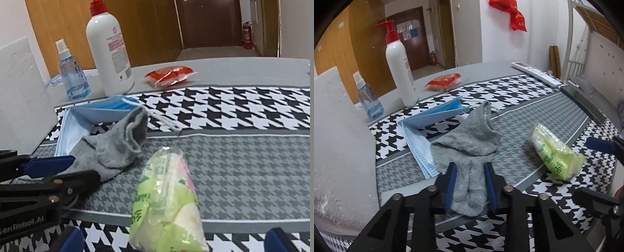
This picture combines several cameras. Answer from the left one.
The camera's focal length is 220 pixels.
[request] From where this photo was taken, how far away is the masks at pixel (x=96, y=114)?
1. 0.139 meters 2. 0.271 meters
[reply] 2. 0.271 meters
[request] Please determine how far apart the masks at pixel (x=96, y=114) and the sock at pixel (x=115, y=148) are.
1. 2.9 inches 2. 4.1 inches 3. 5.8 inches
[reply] 1. 2.9 inches
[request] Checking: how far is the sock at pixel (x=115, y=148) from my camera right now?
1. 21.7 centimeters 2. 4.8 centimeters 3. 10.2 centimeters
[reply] 1. 21.7 centimeters
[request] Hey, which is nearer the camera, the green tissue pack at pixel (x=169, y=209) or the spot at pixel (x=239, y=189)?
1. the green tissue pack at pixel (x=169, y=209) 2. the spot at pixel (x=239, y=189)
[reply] 1. the green tissue pack at pixel (x=169, y=209)
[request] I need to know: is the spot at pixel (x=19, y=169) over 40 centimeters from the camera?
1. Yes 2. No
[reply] 2. No
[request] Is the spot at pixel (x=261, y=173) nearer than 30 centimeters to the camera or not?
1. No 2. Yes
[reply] 2. Yes
